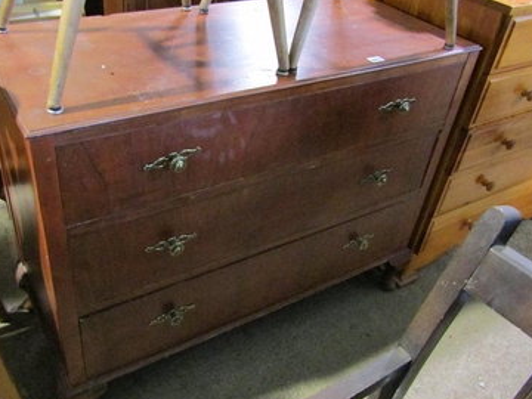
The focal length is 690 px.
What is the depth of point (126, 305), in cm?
157.6
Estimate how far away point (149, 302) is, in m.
1.61
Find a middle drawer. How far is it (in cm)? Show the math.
Location: (237, 220)
Opposite edges: (74, 277), (429, 158)
Size in the image = √((429 − 74)² + (277 − 158)²) = 374 px
Actual size ≈ 86.8 cm
Depth = focal length × actual size / size in the image = 690 × 86.8 / 374 = 160.1 cm
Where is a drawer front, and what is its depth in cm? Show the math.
Location: (246, 139)
Opposite edges: (62, 186), (455, 86)
Size in the image = √((455 − 62)² + (186 − 86)²) = 406 px
Actual size ≈ 85.8 cm
Depth = focal length × actual size / size in the image = 690 × 85.8 / 406 = 145.8 cm
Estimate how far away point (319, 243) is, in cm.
184.8
